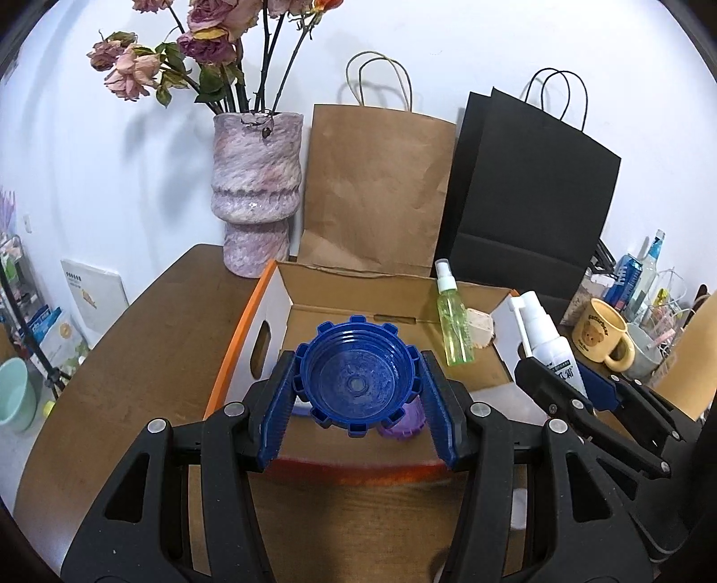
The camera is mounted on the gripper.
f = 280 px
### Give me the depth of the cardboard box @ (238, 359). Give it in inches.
7.5 inches

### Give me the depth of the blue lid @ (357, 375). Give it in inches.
4.5 inches

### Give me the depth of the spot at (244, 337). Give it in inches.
8.2 inches

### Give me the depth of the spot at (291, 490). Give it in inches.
6.5 inches

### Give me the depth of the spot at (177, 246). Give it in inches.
19.5 inches

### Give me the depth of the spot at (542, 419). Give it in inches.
7.9 inches

